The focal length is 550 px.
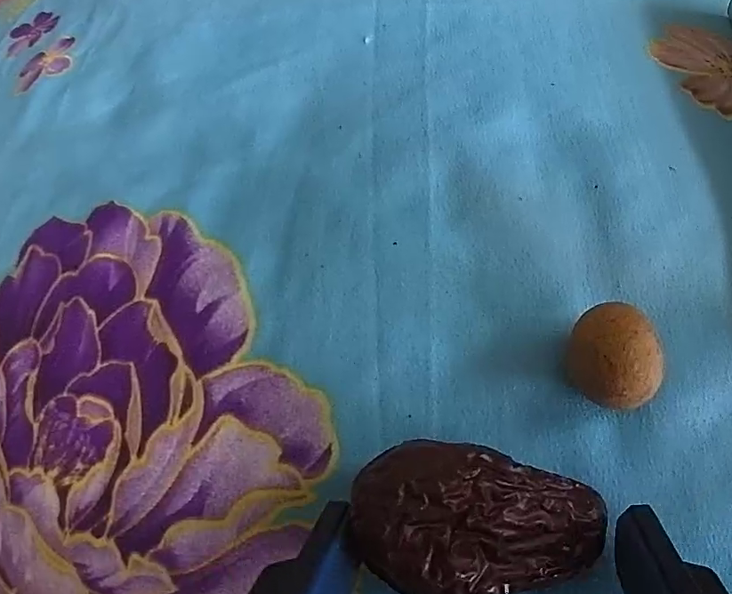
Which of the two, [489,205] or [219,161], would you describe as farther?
[219,161]

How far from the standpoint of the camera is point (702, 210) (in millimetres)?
154

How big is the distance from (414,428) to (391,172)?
83 millimetres

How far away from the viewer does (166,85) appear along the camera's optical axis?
218 mm

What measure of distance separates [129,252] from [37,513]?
0.087 m

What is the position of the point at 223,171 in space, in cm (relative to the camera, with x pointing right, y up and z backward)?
(-5.1, 4.4, -18.5)

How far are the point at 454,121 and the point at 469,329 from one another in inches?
3.19

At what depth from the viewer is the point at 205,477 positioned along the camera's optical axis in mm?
132

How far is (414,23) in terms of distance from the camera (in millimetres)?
219

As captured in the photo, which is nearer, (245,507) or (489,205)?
(245,507)

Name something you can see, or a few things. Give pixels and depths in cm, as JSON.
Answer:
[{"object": "dark wrinkled fruit", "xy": [466, 535], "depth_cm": 9.5}, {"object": "cloth", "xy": [297, 144], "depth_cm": 18.7}, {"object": "small brown round fruit", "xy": [615, 355], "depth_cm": 11.6}]

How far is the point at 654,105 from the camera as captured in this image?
18.1 centimetres

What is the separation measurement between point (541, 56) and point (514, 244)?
3.94 inches

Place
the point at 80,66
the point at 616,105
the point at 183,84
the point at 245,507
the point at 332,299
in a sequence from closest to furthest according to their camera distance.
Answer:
the point at 245,507 → the point at 332,299 → the point at 616,105 → the point at 183,84 → the point at 80,66

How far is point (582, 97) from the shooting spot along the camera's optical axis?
186 millimetres

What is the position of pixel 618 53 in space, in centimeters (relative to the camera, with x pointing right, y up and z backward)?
(10.1, 10.8, -20.0)

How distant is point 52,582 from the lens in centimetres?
12.2

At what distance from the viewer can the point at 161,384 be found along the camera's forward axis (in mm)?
146
